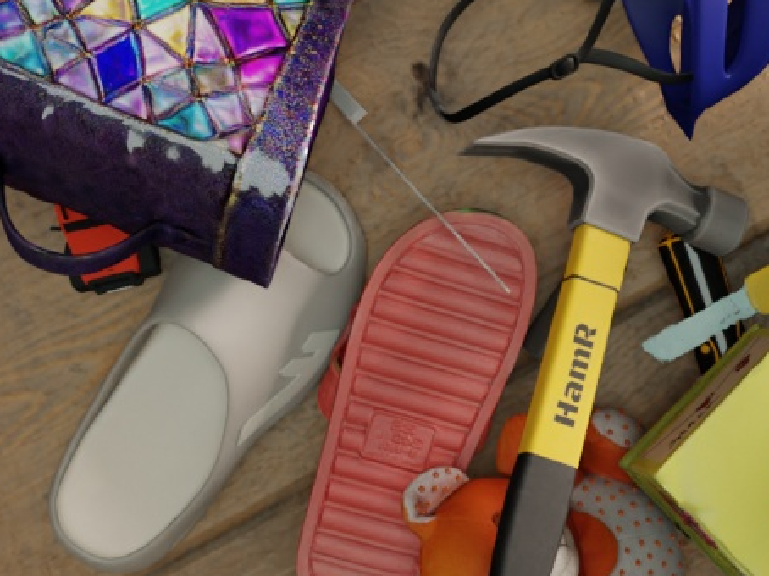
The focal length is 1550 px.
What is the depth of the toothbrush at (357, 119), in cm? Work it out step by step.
Opposite edges: (332, 88), (510, 289)
Actual size across the view ≈ 15.3 cm
Size in the image = √((510 − 332)² + (289 − 88)²) = 268 px
Distance from the camera = focal length × actual size / size in the image = 1550 × 15.3 / 268 = 88.5 cm
